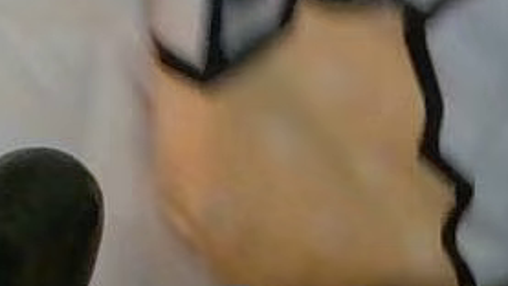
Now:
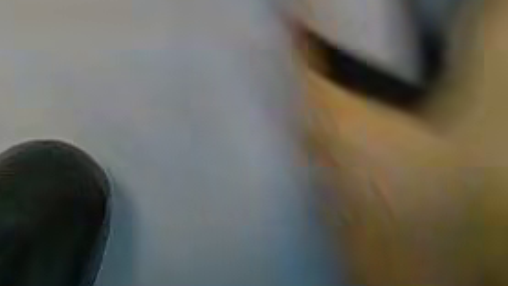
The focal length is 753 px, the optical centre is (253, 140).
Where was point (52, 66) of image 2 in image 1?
out of view
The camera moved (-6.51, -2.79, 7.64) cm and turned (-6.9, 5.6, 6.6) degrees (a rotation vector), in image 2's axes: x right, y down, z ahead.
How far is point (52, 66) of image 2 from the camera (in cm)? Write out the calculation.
Match in image 1: out of view, so can't triangulate
Depth by eye ≈ 10.7 cm
